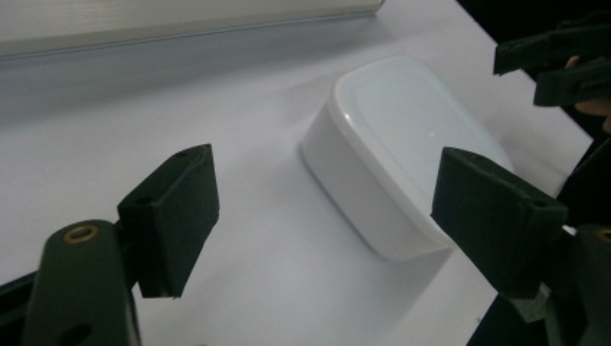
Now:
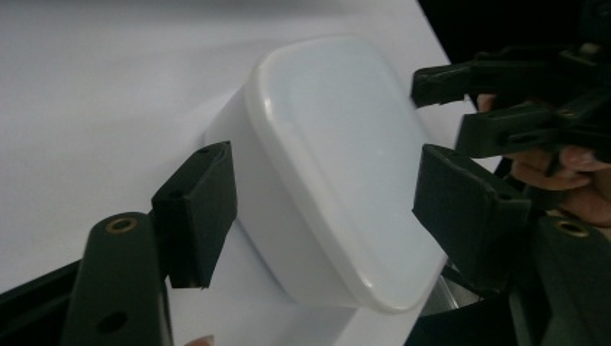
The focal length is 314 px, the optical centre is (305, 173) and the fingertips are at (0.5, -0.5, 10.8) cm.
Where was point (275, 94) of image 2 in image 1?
[349, 105]
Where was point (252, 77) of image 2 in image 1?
[331, 96]
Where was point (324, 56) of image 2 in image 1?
[382, 75]
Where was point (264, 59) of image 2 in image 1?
[338, 82]
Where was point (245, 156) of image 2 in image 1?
[333, 151]
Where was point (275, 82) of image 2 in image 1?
[349, 97]
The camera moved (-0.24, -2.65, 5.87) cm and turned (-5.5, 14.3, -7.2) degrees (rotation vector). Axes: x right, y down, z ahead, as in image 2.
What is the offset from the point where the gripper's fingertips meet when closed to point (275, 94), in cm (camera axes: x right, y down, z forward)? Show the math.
In image 1: (349, 105)
Lens distortion: small
Without the rotation = (349, 105) rotated by (5.5, -14.3, 7.2) degrees = (281, 74)
Parallax in y = 74 - 94 = -20 px
Pixels from centre = 74 - 173 = -99 px
Depth = (focal length * move down - pixels from centre * move ahead) / parallax = (314 * (-2.65) - (-99) * 5.87) / (-20) = (-832.1 - (-581.13)) / (-20) = -250.97 / (-20) = 12.5 cm
Right of the camera = (x - centre x) * depth / focal length = (275 - 305) * 12.5 / 314 = -1.2 cm
Down from the camera = (y - centre y) * depth / focal length = (94 - 173) * 12.5 / 314 = -3.1 cm
From the fingertips = (right, down, depth) - fingertips = (-1.2, -3.1, 12.5) - (0.5, -0.5, 10.8) = (-1.7, -2.6, 1.7) cm
Between the fingers? no
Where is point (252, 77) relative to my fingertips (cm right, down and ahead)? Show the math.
In image 1: (331, 96)
Lens distortion: small
Without the rotation = (331, 96) rotated by (5.5, -14.3, 7.2) degrees = (264, 61)
Parallax in y = 61 - 77 = -16 px
Pixels from centre = 61 - 173 = -112 px
Depth = (focal length * move down - pixels from centre * move ahead) / parallax = (314 * (-2.65) - (-112) * 5.87) / (-16) = (-832.1 - (-657.44)) / (-16) = -174.66 / (-16) = 10.9 cm
Right of the camera = (x - centre x) * depth / focal length = (252 - 305) * 10.9 / 314 = -1.8 cm
Down from the camera = (y - centre y) * depth / focal length = (77 - 173) * 10.9 / 314 = -3.3 cm
From the fingertips = (right, down, depth) - fingertips = (-1.8, -3.3, 10.9) - (0.5, -0.5, 10.8) = (-2.3, -2.8, 0.1) cm
Between the fingers? no
